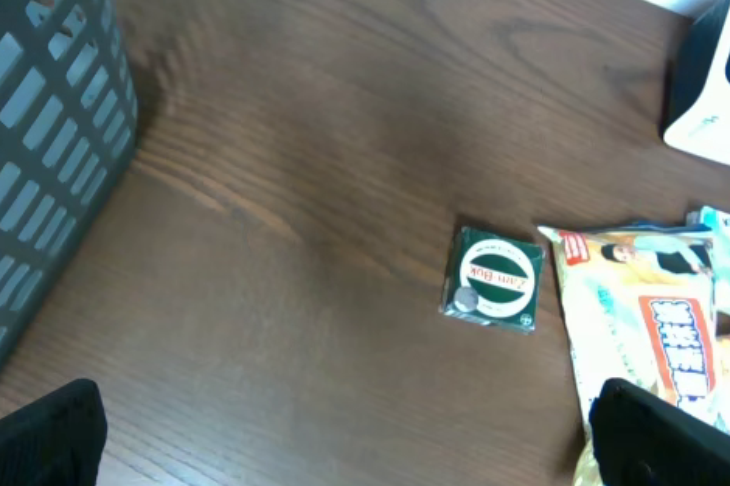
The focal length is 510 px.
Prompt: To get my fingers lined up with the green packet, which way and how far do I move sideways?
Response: right: 4.2 inches

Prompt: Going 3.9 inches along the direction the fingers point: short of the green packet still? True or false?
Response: true

